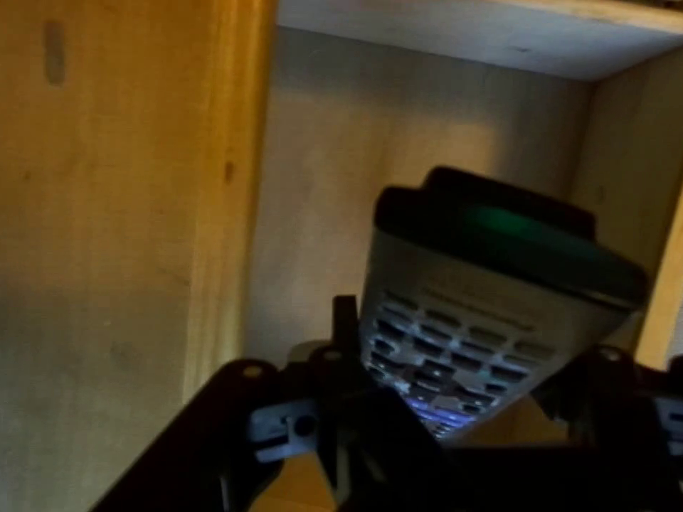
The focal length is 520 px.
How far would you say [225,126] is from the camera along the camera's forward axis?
0.600 ft

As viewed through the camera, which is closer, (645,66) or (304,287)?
(645,66)

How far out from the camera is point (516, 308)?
9.8 centimetres

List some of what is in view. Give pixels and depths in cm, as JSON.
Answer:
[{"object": "open drawer", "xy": [366, 141], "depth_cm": 31.8}, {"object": "remote", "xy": [479, 312], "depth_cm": 10.2}]

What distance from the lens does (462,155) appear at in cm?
31.6

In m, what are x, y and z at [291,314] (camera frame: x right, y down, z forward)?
(-0.033, 0.039, 0.347)

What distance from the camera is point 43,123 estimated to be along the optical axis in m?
0.179

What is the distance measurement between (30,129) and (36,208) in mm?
27

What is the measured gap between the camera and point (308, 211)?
0.331m

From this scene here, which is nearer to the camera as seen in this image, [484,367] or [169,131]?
[484,367]

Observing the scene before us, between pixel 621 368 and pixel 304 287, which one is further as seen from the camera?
pixel 304 287

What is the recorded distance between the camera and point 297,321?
348 mm

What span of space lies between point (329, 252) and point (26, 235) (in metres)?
0.182

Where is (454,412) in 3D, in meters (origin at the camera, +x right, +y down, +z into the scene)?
(0.029, 0.040, 0.135)

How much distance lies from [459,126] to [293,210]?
0.114m

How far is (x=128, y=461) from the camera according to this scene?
0.656ft

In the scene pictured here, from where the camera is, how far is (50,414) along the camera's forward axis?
19.9 centimetres

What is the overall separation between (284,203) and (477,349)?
23.6cm
